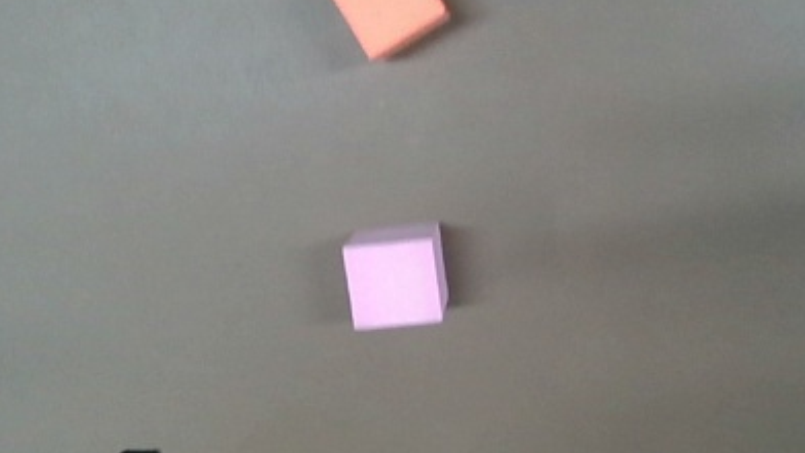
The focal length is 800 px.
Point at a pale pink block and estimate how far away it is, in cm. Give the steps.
Location: (394, 262)
Edges: (349, 283), (442, 270)
Apparent size = sqrt((442 - 349)^2 + (283 - 270)^2) = 94 px
Real size ≈ 6.6 cm
Distance = focal length * real size / apparent size = 800 * 6.6 / 94 = 56.2 cm
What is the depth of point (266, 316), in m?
0.62
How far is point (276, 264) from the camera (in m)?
0.62
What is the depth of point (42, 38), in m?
0.59
